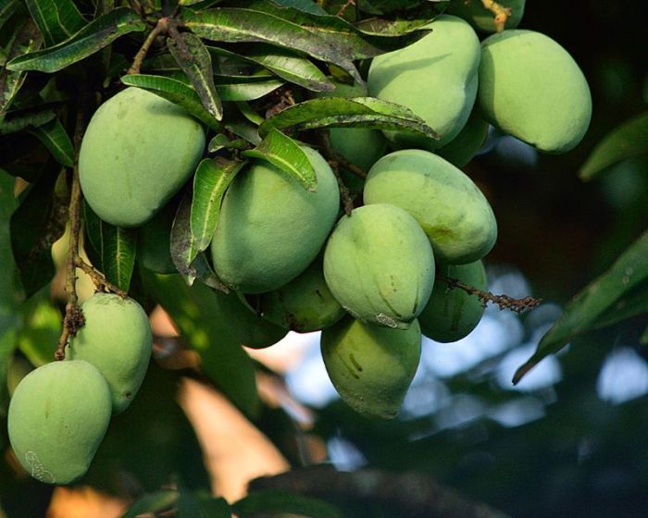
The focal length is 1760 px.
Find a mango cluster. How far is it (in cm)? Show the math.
Position in the image: (81, 391)
Opposite edges: (29, 473), (136, 302)
Size in the image = √((136 − 29)² + (473 − 302)²) = 202 px
Actual size ≈ 13.3 cm
Depth = focal length × actual size ÷ size in the image = 1760 × 13.3 ÷ 202 = 115.9 cm
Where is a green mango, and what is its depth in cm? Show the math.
Position in the image: (272, 226)
Opposite edges: (224, 281), (326, 163)
Size in the image = √((326 − 224)² + (281 − 163)²) = 156 px
Actual size ≈ 10.3 cm
Depth = focal length × actual size ÷ size in the image = 1760 × 10.3 ÷ 156 = 116.2 cm
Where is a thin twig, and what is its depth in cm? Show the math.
Position in the image: (492, 297)
Opposite edges: (436, 277), (539, 304)
Size in the image = √((539 − 436)² + (304 − 277)²) = 106 px
Actual size ≈ 7.4 cm
Depth = focal length × actual size ÷ size in the image = 1760 × 7.4 ÷ 106 = 122.9 cm
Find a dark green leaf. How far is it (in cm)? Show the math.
Position in the image: (348, 116)
Opposite edges: (267, 119), (435, 132)
Size in the image = √((435 − 267)² + (132 − 119)²) = 169 px
Actual size ≈ 11.2 cm
Depth = focal length × actual size ÷ size in the image = 1760 × 11.2 ÷ 169 = 116.6 cm
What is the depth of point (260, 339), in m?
1.30
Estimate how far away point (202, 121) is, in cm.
118.4
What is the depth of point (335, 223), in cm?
120.1
